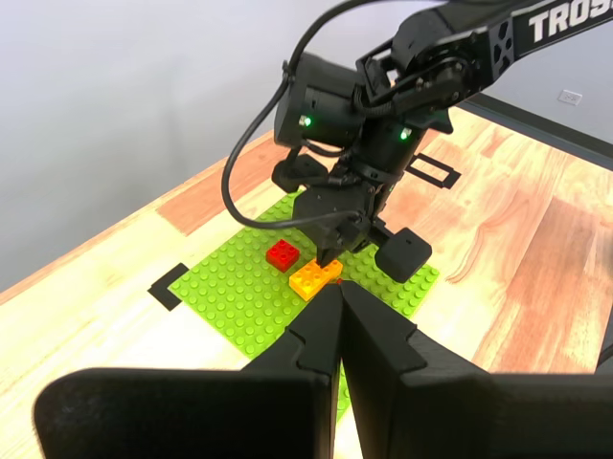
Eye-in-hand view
the spot at 209,215 z distance from camera: 0.556m
deeper of the spot at 493,142 and the spot at 535,102: The spot at 535,102
camera depth of the spot at 438,266: 0.522m
the spot at 185,444 distance to camera: 0.037m
